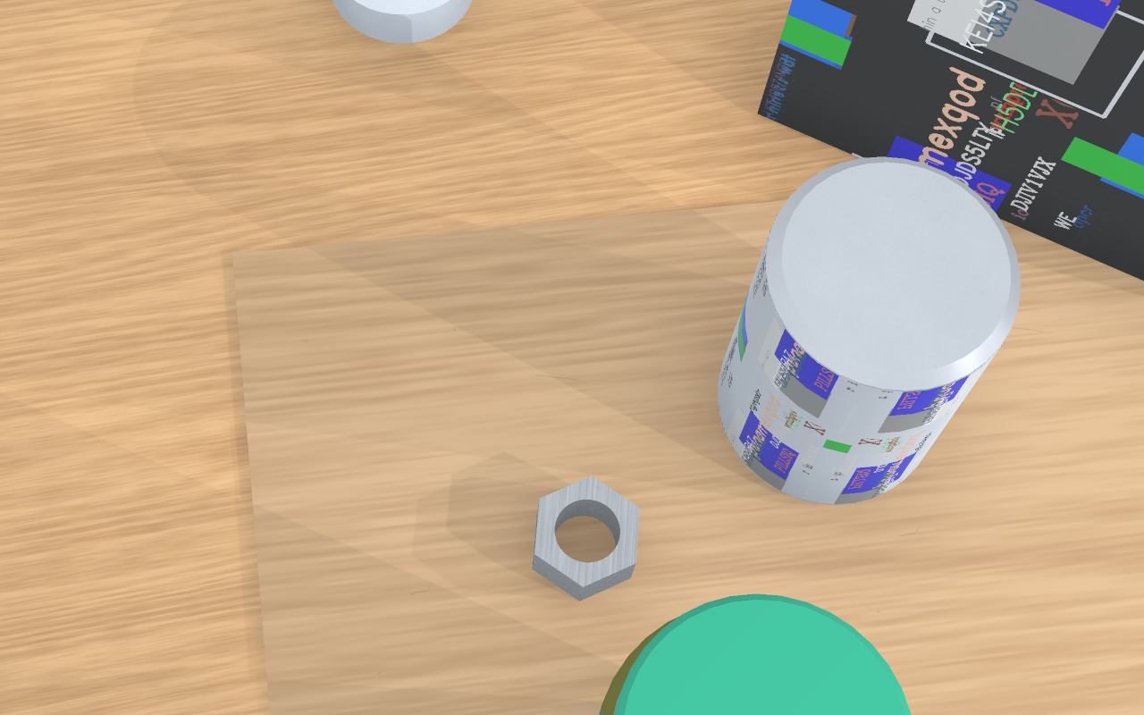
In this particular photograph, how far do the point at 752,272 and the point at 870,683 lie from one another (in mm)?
230

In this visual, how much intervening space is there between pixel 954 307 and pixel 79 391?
28.8 centimetres

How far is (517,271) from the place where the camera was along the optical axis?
2.158ft

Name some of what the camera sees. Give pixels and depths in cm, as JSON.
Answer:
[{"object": "can", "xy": [865, 327], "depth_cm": 53.7}]

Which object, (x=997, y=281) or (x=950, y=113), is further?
(x=950, y=113)

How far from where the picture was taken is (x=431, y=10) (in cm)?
67.7

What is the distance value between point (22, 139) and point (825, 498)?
0.303 m

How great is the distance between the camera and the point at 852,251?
545mm

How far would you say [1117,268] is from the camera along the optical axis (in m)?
0.672

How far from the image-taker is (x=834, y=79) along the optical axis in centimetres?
64.8

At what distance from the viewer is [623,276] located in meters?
0.660

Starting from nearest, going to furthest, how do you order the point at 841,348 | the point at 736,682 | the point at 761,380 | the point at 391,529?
the point at 736,682
the point at 841,348
the point at 761,380
the point at 391,529

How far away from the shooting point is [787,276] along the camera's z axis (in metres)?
0.541

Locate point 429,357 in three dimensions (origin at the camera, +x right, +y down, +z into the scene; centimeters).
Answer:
(-4.8, 0.0, 64.3)

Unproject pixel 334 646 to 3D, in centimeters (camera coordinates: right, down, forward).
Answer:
(-7.5, 9.1, 60.3)

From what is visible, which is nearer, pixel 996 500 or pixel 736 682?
pixel 736 682

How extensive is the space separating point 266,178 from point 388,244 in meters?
0.050

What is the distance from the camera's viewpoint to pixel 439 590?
2.010 ft
